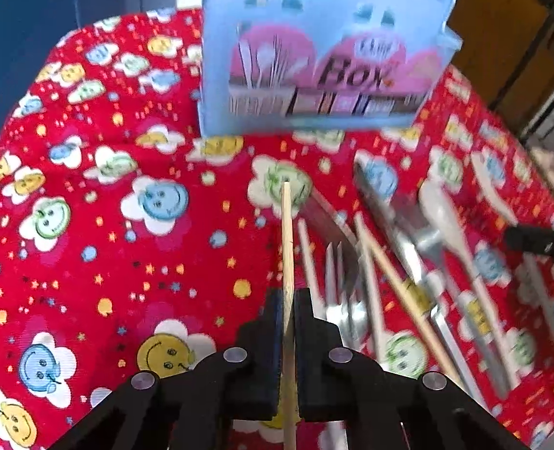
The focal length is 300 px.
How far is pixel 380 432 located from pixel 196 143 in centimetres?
19.6

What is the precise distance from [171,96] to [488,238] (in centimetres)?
29.0

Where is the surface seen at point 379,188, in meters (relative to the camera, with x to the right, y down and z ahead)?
(0.073, -0.026, 0.204)

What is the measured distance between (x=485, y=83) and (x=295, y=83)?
3.233ft

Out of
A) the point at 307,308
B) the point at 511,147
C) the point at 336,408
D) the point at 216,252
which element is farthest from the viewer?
the point at 511,147

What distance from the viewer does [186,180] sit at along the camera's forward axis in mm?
171

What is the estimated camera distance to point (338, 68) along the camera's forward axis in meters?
0.167

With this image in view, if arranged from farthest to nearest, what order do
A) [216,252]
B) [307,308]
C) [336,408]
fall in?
1. [216,252]
2. [307,308]
3. [336,408]

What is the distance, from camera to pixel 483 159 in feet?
0.778

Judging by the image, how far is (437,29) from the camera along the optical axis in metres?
0.149

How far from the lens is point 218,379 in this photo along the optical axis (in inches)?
2.70

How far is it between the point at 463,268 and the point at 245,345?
6.63 inches

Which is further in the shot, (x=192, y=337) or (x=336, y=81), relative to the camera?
(x=336, y=81)

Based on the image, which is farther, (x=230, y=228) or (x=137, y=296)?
(x=230, y=228)

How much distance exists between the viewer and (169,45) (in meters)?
0.270

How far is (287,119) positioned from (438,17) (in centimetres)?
13.0

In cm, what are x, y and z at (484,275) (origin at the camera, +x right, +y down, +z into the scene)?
(15.0, 3.8, 17.8)

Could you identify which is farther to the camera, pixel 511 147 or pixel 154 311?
pixel 511 147

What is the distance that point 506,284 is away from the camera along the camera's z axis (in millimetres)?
176

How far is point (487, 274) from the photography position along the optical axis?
0.179 m

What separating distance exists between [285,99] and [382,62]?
0.230 ft

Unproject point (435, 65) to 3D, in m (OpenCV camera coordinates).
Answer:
(0.119, -0.122, 0.182)

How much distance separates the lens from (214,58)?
0.153 metres
